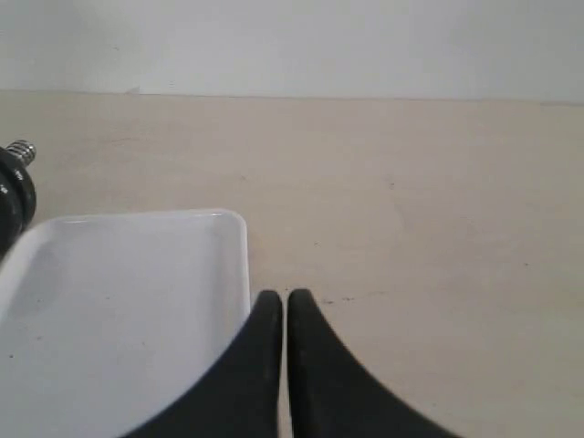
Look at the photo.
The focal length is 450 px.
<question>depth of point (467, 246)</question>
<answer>Roughly 40.5 cm.</answer>
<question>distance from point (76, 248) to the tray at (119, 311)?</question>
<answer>Approximately 9.0 cm.</answer>
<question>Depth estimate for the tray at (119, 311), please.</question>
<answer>The depth is 33.7 cm.</answer>
